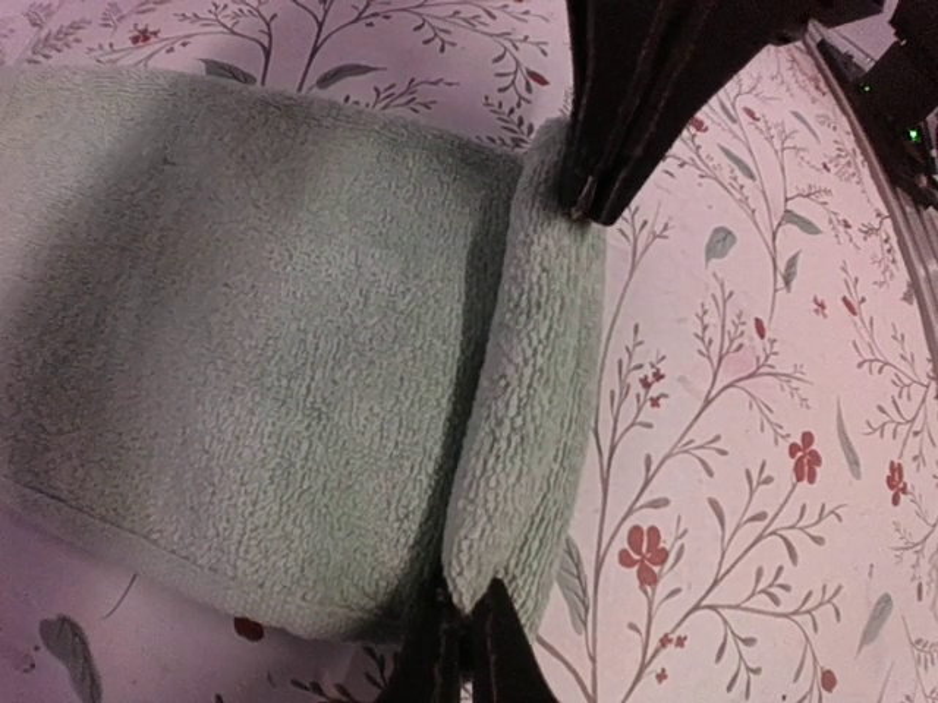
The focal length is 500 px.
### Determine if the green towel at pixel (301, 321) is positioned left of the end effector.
yes

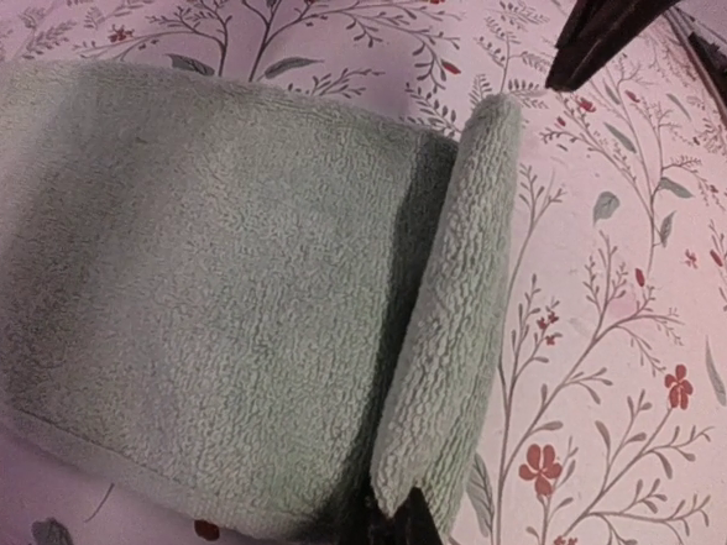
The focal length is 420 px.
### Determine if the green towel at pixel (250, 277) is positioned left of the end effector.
yes

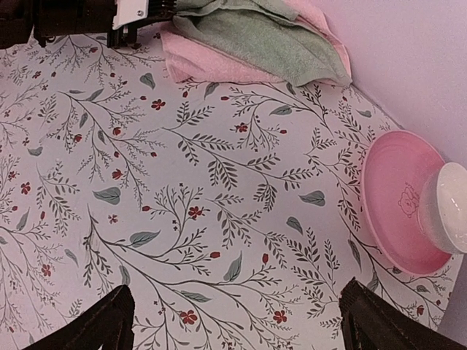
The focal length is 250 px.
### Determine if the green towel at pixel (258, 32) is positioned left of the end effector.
no

